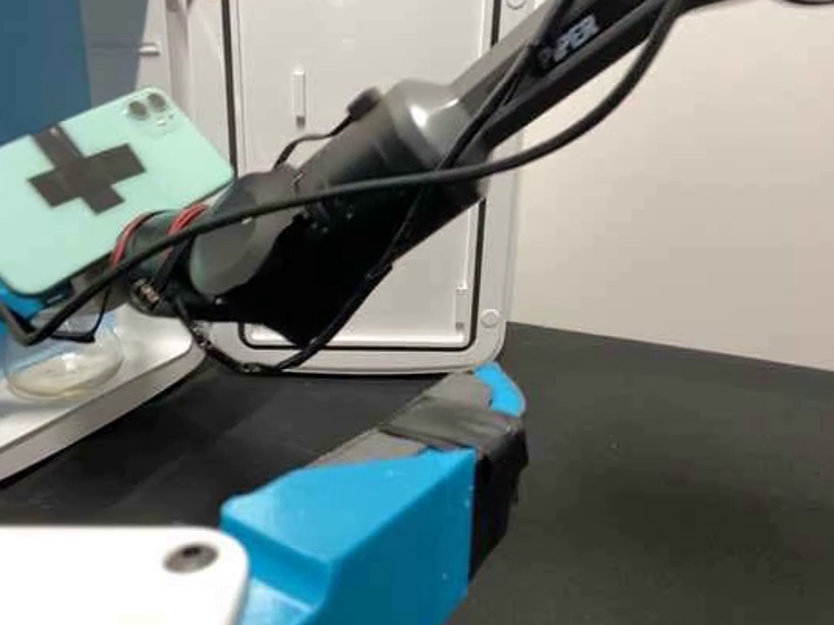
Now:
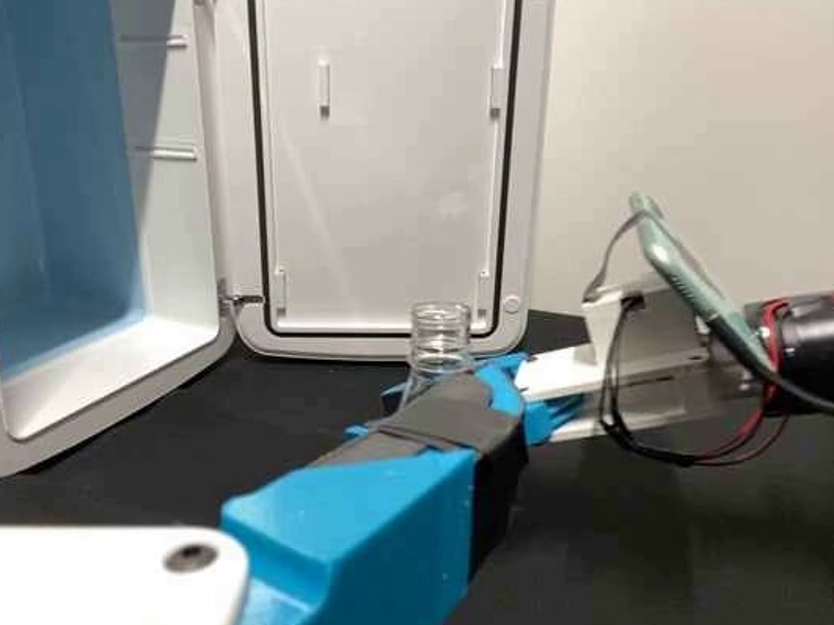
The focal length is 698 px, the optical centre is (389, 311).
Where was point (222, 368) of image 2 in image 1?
[192, 382]
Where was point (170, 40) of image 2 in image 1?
[142, 47]
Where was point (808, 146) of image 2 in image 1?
[784, 162]
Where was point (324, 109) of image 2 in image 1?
[300, 118]
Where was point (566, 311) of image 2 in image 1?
[544, 325]
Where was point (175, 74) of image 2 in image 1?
[147, 82]
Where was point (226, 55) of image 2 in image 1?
[200, 63]
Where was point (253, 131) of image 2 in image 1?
[227, 140]
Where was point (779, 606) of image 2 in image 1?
out of view
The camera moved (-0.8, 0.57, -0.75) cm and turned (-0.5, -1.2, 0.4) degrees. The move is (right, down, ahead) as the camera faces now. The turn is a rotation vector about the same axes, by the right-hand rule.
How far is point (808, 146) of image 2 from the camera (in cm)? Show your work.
In image 1: (784, 162)
Lens distortion: too large to triangulate
Depth ≈ 64.3 cm
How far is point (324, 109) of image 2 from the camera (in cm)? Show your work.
In image 1: (300, 118)
Lens distortion: small
Corrected for the turn = (300, 118) rotated by (0.5, 1.2, -0.4) degrees = (313, 112)
Shift in x = 313 − 324 = -11 px
Pixels from centre = 313 − 389 = -76 px
Depth = (focal length × move right − pixels from centre × move ahead) / shift = (698 × (-0.8) − (-76) × (-0.75)) / (-11) = (-558.4 − 57) / (-11) = -615.4 / (-11) = 55.9 cm
